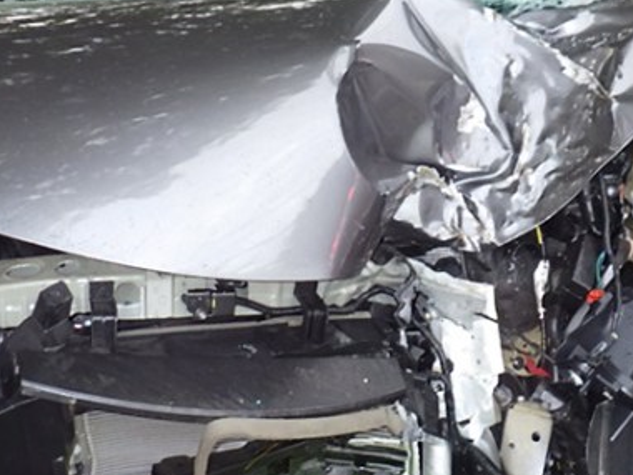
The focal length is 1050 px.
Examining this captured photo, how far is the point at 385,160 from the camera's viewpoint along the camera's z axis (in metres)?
1.49

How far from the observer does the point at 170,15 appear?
173 centimetres

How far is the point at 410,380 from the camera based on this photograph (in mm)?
1577

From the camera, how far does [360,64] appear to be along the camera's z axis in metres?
1.53

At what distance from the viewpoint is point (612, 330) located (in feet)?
5.41

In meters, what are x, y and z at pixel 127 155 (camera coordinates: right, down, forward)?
(-0.25, -0.11, 1.39)

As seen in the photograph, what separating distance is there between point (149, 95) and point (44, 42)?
26cm

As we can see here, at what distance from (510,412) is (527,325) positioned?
0.46 ft

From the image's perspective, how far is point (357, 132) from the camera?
1.48m

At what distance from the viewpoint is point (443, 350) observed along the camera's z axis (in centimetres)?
159

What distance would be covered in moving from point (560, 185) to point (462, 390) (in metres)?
0.35

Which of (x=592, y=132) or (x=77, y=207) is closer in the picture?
(x=77, y=207)

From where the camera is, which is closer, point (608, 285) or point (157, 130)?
point (157, 130)

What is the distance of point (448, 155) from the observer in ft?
5.05

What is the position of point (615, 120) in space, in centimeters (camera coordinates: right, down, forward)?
(47, -18, 163)

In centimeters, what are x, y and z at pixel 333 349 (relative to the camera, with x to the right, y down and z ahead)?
(3, 16, 155)

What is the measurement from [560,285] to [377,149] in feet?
1.35

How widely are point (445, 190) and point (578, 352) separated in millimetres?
360

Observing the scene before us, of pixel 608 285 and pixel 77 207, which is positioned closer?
pixel 77 207

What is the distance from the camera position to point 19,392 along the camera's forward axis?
149 cm
